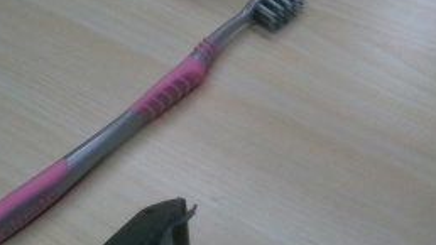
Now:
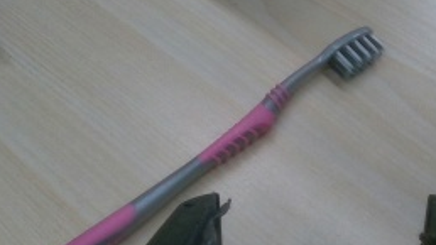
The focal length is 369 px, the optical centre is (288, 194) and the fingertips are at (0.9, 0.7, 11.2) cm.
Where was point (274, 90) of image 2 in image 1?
[202, 43]
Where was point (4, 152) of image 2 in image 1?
out of view
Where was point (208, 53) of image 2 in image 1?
[136, 22]
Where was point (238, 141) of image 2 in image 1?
[170, 91]
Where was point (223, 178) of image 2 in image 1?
[162, 132]
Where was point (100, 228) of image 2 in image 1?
[28, 187]
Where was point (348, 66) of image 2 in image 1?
[271, 15]
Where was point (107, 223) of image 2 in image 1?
[36, 182]
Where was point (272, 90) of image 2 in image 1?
[200, 44]
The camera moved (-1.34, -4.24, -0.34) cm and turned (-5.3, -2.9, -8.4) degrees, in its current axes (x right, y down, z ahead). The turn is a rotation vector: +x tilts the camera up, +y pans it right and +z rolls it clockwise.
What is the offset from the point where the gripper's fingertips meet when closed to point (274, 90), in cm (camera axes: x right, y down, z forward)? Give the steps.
Same point in image 1: (202, 43)
Lens distortion: small
Corrected for the turn = (202, 43) rotated by (5.3, 2.9, 8.4) degrees = (244, -7)
Parallax in y = -7 - 90 = -97 px
Pixels from centre = -7 - 194 = -201 px
Depth = (focal length * move down - pixels from centre * move ahead) / parallax = (369 * (-4.24) - (-201) * (-0.34)) / (-97) = (-1564.56 - 68.34) / (-97) = -1632.9 / (-97) = 16.8 cm
Right of the camera = (x - centre x) * depth / focal length = (274 - 288) * 16.8 / 369 = -0.6 cm
Down from the camera = (y - centre y) * depth / focal length = (90 - 194) * 16.8 / 369 = -4.7 cm
From the fingertips = (right, down, depth) - fingertips = (-0.6, -4.7, 16.8) - (0.9, 0.7, 11.2) = (-1.5, -5.4, 5.6) cm
If I closed now, would that point be between the fingertips? no
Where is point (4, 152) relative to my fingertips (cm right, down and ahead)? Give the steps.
Same point in image 1: out of view, so can't triangulate
Estimated depth: about 16.1 cm
Right of the camera: about -12.6 cm
Down from the camera: about -1.8 cm
From the fingertips = (right, down, depth) - fingertips = (-12.6, -1.8, 16.1) - (0.9, 0.7, 11.2) = (-13.5, -2.5, 4.9) cm
If I closed now, would that point be between the fingertips? no
